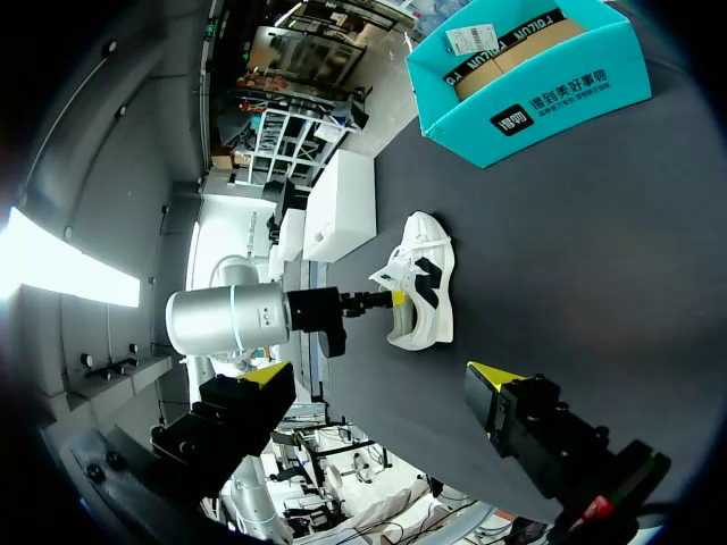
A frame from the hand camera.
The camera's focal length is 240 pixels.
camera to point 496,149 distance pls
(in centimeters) About 33.1 cm from the camera.
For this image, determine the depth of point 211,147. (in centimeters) The camera is 338.8 cm from point 211,147.
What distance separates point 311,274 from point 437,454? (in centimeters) They're about 124.1 cm apart.
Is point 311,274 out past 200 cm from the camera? No
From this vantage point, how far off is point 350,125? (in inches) Its depth is about 117.2 in.
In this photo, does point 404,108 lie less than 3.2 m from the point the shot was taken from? Yes
